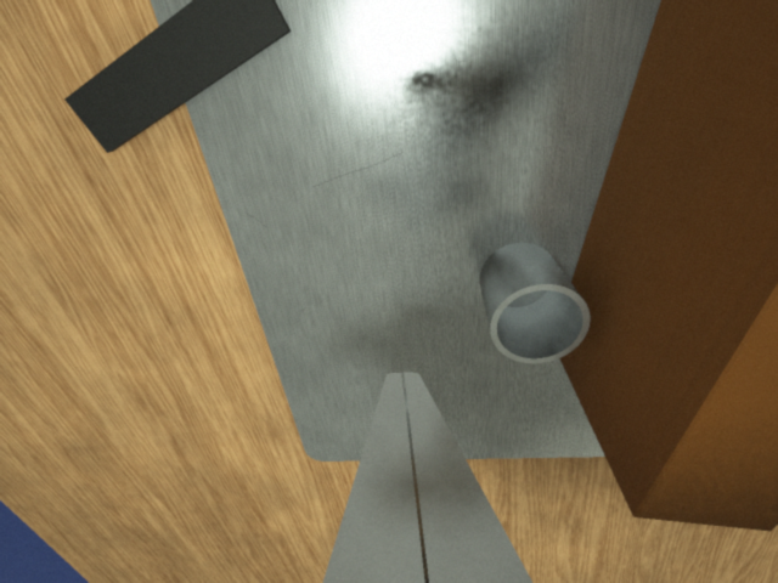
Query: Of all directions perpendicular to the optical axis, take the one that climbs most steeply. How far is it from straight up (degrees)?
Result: 60°.
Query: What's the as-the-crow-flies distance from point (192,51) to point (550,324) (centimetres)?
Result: 23.1 cm.
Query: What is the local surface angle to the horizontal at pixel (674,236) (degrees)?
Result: 90°.
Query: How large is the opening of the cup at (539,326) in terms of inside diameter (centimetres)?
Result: 4.1 cm.
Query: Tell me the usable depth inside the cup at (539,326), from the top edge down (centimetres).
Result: 4.9 cm.
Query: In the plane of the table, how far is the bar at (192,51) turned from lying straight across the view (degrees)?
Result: 27°.
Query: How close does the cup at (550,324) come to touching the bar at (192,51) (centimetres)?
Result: 15.5 cm.
